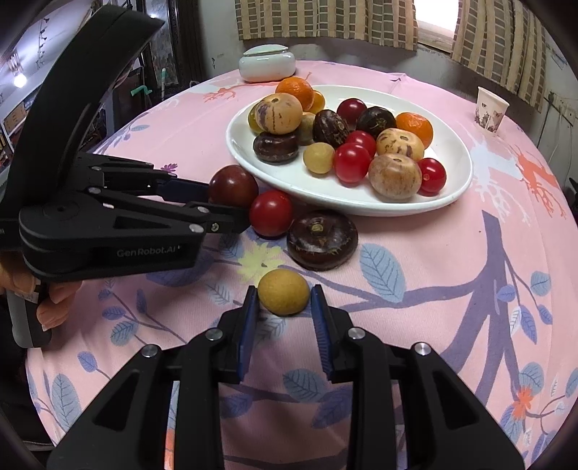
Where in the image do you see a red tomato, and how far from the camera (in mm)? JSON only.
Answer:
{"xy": [271, 213], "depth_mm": 139}

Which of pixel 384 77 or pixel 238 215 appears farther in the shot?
pixel 384 77

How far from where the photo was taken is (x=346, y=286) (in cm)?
12.9

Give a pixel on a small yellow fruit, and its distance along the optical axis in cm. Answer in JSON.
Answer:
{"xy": [283, 291], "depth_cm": 11.2}

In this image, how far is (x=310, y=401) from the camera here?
0.294 feet

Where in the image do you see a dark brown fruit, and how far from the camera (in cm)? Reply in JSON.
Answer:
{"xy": [321, 239], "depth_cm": 12.8}

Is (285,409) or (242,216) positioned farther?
(242,216)

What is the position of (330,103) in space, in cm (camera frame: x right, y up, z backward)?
(6.3, 18.8, -27.0)

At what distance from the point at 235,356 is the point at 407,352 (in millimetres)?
65

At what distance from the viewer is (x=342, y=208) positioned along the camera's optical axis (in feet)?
0.432

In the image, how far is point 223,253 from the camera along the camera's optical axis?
0.494ft

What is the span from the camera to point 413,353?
6.2 centimetres

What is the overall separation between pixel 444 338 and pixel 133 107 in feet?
6.922

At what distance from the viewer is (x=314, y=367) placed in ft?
0.334

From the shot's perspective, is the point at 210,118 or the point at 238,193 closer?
the point at 238,193

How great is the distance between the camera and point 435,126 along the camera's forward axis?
0.204 metres

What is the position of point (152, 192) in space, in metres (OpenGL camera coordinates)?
(-0.098, 0.032, -0.140)

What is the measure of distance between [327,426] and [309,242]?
10.5cm

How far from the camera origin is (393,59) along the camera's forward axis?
2.232 ft

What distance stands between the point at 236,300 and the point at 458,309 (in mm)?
145
